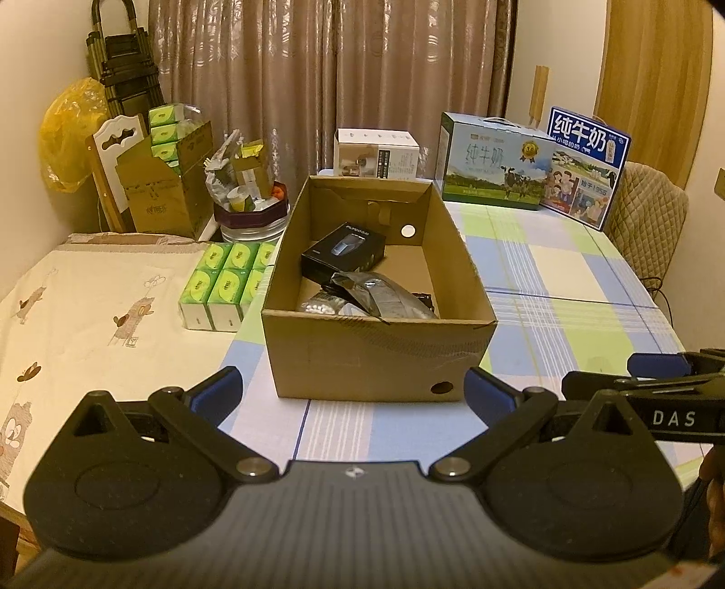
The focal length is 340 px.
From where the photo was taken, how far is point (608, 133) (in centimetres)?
58.9

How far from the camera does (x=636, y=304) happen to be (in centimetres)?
50.7

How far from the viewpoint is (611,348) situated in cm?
42.4

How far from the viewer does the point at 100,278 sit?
937mm

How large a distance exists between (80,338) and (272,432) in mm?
814

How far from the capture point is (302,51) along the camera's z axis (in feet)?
4.411

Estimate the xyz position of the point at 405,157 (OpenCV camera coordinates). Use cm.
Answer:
(11.4, -28.9, 71.0)

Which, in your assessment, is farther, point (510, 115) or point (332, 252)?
point (510, 115)

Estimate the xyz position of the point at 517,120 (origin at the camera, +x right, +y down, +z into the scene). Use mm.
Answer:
(717, -736, 1232)

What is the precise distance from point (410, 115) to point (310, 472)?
174.6cm

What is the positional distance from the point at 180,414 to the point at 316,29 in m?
1.704

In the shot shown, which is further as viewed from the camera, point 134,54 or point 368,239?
point 134,54

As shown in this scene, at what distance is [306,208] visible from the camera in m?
0.526

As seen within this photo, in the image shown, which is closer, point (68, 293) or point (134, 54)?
point (68, 293)

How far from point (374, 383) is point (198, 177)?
1.172 meters

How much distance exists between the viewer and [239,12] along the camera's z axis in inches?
46.04

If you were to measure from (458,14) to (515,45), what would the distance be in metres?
0.305

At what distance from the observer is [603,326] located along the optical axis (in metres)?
0.462

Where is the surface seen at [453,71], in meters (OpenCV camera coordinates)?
(0.473, -1.026, 1.322)

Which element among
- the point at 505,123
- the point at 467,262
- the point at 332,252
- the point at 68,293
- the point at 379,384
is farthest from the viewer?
the point at 68,293

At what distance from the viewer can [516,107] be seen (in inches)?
48.26

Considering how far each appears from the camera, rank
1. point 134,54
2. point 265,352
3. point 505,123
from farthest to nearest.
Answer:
point 134,54 → point 505,123 → point 265,352

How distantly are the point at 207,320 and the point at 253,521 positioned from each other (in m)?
0.802
